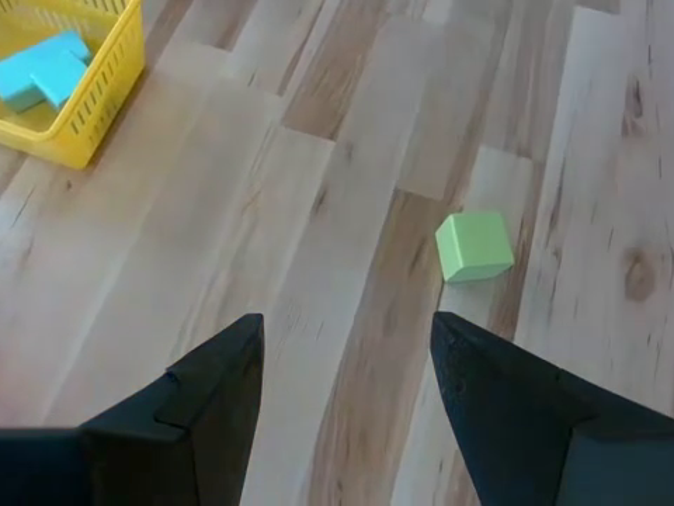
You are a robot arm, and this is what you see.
Find the distance between the spot at pixel (420,73) and the spot at pixel (437,80). Measure in centimetres. Digits only. Answer: 1.3
In the actual world, the spot at pixel (228,409) is how far from the spot at pixel (475,453) (centimetres)? Digits only. Answer: 4.7
Estimate the camera's range to the spot at pixel (493,284). Measure in centimetres. Digits only. Answer: 26.9
Any idea how far the spot at pixel (493,284) is from the spot at pixel (268,432) (centimetres)? Digits only. Answer: 15.1
